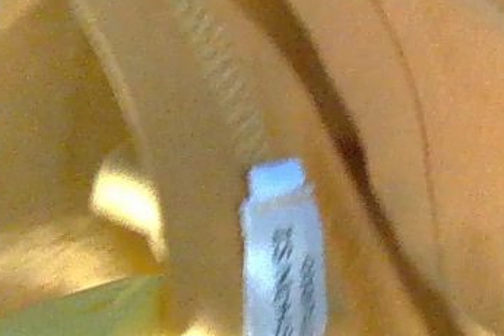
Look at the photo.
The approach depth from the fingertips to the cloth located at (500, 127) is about six centimetres.
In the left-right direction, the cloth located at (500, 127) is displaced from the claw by four centimetres to the right.
